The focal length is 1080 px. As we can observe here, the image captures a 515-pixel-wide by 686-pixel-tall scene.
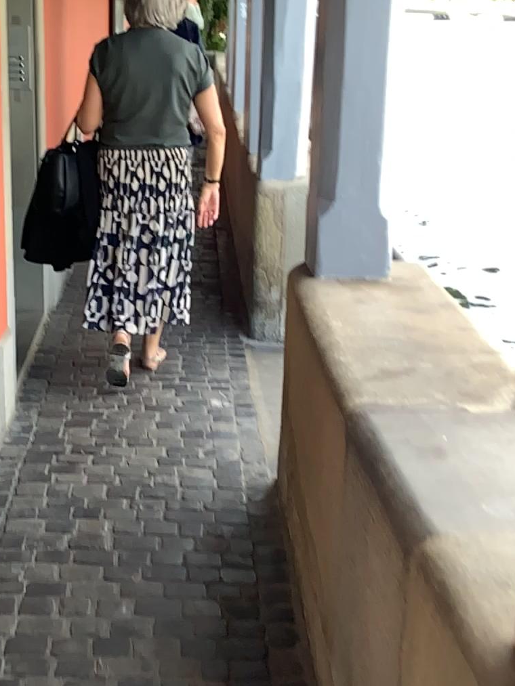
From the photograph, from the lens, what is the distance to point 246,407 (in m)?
4.17

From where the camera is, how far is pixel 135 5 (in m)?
4.04

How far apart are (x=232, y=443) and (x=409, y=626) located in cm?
221

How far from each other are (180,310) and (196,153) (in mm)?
632

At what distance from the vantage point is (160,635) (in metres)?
2.65

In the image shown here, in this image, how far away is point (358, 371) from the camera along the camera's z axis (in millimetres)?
2332

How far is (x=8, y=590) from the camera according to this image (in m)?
2.80

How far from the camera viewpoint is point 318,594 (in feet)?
7.83

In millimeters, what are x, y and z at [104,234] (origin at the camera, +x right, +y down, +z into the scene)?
(-605, -429, 4249)

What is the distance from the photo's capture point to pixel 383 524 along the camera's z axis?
72.6 inches

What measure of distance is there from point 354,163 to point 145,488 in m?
1.21

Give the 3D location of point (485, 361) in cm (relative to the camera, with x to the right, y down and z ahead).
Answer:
(50, 4, 240)

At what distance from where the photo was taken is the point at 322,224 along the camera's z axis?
317cm

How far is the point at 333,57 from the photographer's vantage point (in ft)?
10.0

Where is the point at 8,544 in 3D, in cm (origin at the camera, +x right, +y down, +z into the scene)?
(-71, 57, 304)
